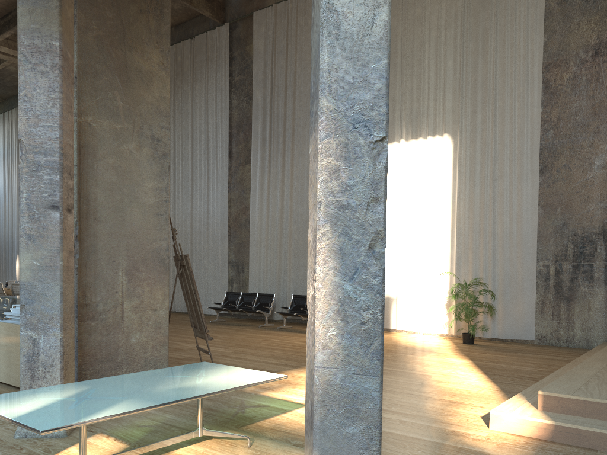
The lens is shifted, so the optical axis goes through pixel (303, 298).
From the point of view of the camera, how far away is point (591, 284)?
9.84 m

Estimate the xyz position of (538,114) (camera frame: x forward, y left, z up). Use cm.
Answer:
(1020, -460, 360)

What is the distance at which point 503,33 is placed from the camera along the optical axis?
10.5 metres

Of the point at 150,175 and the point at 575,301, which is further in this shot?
the point at 575,301

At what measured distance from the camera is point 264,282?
1456 cm

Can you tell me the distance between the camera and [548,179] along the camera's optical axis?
1025 centimetres

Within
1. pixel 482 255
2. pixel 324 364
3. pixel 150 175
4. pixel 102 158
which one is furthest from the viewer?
pixel 482 255

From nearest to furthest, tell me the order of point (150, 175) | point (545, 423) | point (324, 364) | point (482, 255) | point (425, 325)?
point (324, 364), point (545, 423), point (150, 175), point (482, 255), point (425, 325)

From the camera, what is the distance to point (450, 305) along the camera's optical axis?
37.4 feet

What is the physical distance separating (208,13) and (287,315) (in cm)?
924

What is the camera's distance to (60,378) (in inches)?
163

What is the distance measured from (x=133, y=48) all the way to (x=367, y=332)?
4.54 metres

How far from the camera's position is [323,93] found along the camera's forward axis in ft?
7.67

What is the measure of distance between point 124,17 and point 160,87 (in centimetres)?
73

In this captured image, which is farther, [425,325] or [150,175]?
[425,325]

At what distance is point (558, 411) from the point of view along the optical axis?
4461 millimetres

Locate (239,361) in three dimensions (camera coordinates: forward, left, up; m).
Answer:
(7.84, 0.96, -0.96)

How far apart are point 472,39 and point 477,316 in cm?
581

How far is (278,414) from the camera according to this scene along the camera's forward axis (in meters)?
4.90

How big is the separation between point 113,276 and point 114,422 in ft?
5.02

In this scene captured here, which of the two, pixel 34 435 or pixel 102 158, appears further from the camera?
pixel 102 158

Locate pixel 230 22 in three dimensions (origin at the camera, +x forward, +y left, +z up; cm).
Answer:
(1527, 213, 808)

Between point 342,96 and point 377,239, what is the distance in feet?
2.17
